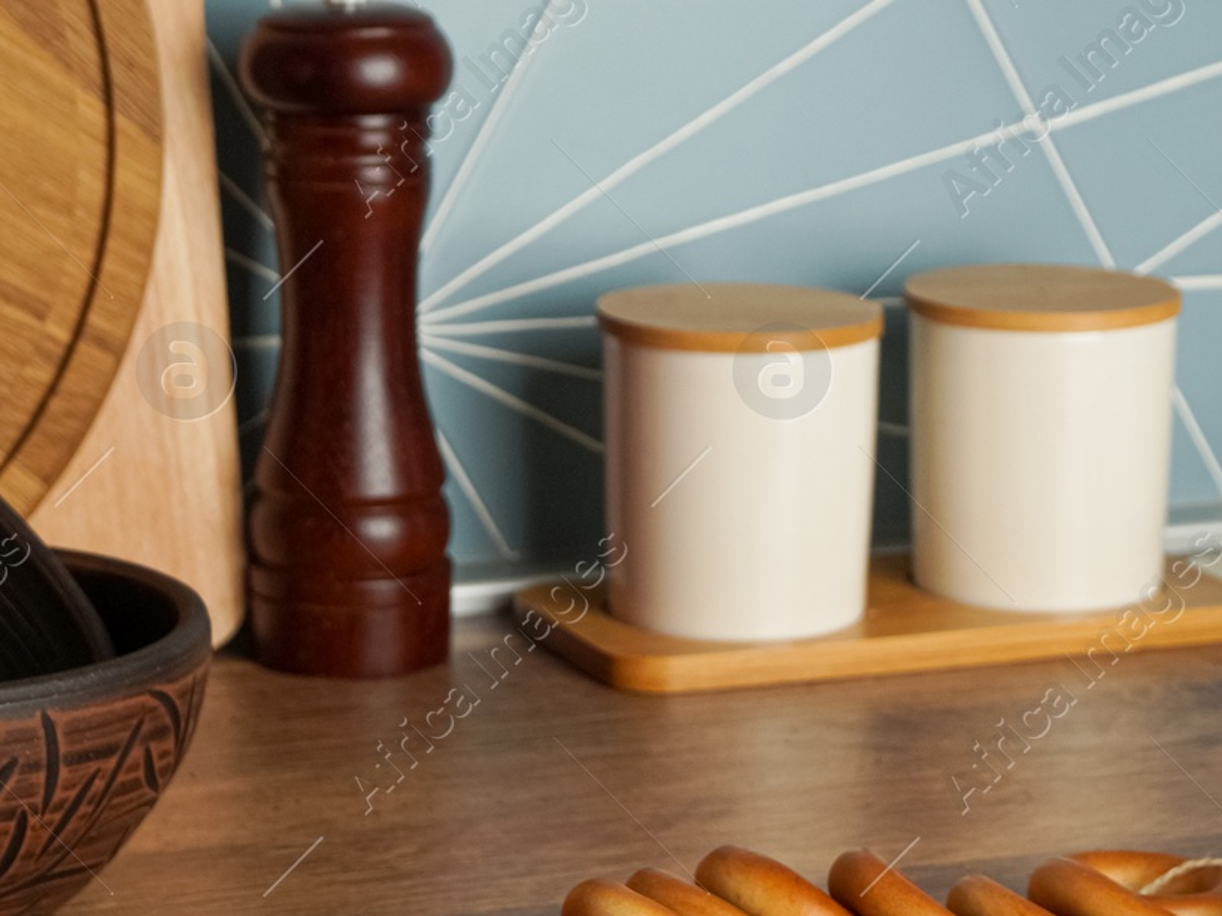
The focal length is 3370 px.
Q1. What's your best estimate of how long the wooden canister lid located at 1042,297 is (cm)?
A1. 9.2cm.

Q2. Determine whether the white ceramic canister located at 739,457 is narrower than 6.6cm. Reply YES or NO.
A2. NO.

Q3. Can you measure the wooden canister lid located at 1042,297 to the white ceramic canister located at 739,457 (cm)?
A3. 12.4cm.

